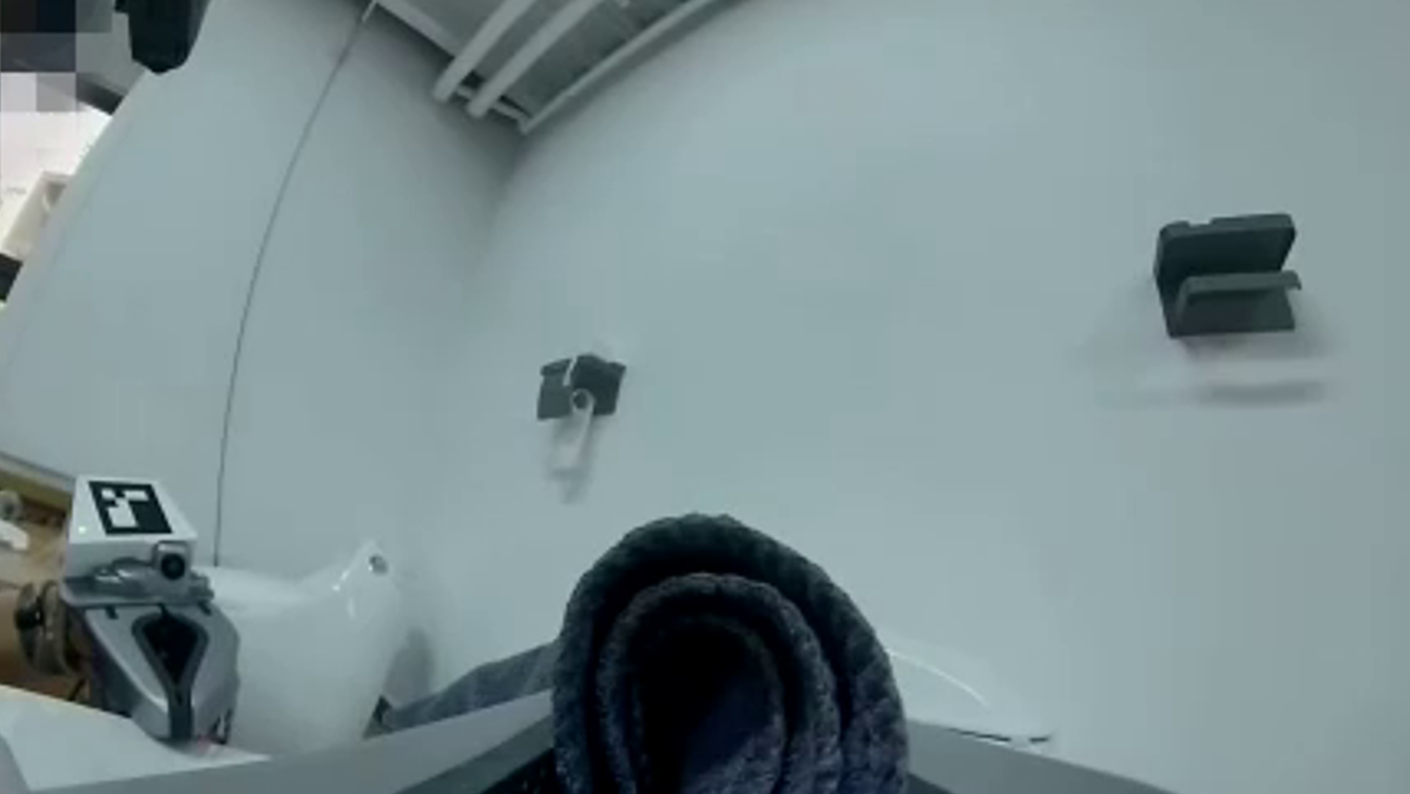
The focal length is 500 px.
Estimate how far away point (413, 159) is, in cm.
181.5
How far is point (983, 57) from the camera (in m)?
0.705
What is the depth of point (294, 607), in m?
0.942
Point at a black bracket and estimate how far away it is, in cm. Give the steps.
Location: (581, 377)
Edges: (543, 388), (622, 383)
Size in pixels = sqrt((622 - 543)**2 + (388 - 383)**2) = 79 px
Physical size ~ 17.3 cm
Depth = focal length * physical size / size in pixels = 500 * 17.3 / 79 = 109.5 cm
